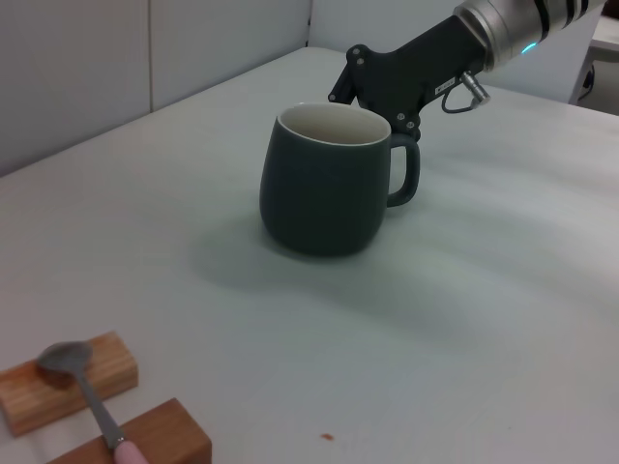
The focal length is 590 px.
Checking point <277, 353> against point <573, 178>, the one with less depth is point <277, 353>.
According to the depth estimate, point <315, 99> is 70 centimeters from the camera.
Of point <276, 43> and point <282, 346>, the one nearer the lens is point <282, 346>.
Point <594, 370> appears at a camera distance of 34 centimeters.
